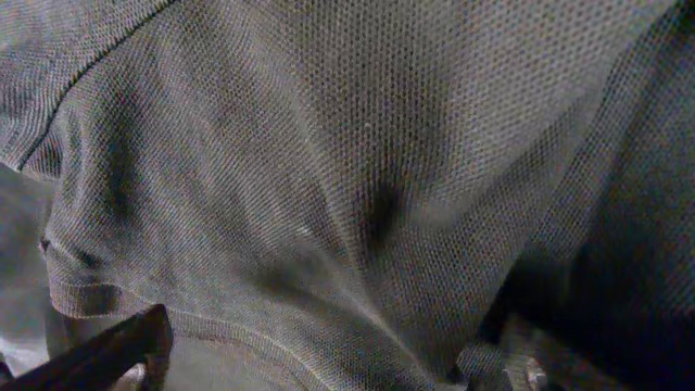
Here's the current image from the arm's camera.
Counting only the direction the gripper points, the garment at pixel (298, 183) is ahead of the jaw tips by 0.4 inches.
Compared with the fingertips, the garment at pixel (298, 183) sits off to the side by 0.5 inches to the left.
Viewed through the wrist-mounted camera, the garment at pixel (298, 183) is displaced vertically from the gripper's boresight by 1.4 inches up.
